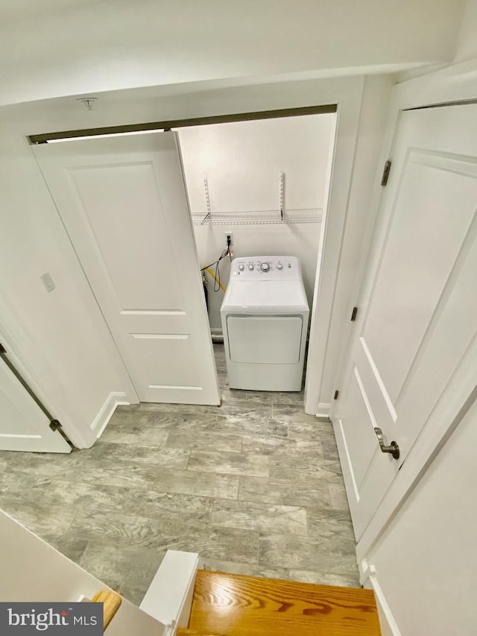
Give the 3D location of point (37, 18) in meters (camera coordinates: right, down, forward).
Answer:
(-0.63, -0.93, 0.84)

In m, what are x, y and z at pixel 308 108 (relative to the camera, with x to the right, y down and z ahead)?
(0.28, -0.85, 1.10)

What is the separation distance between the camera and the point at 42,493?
1.73 metres

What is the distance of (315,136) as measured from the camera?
1859 millimetres

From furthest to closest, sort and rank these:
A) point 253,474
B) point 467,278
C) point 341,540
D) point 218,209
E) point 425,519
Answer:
1. point 218,209
2. point 253,474
3. point 341,540
4. point 425,519
5. point 467,278

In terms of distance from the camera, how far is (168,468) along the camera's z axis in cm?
180

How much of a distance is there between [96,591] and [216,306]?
7.23 feet

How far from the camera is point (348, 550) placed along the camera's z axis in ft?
4.59

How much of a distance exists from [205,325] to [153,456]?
991 millimetres

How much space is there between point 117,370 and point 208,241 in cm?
129

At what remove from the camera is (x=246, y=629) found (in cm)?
107

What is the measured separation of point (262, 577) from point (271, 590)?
0.58 ft

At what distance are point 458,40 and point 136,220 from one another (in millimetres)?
1355

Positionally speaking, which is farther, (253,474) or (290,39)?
(253,474)

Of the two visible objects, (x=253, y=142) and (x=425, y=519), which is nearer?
(x=425, y=519)

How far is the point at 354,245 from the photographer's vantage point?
53.2 inches

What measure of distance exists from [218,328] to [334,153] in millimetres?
1991

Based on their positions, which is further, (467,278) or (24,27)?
(24,27)

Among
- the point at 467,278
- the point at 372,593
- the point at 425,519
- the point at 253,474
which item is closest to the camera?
the point at 467,278

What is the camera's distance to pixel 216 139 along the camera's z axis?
1963 millimetres

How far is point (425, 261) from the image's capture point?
81 centimetres

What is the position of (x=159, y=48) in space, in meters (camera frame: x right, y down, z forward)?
(-0.24, -0.82, 0.83)

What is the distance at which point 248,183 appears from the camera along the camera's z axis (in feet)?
6.81
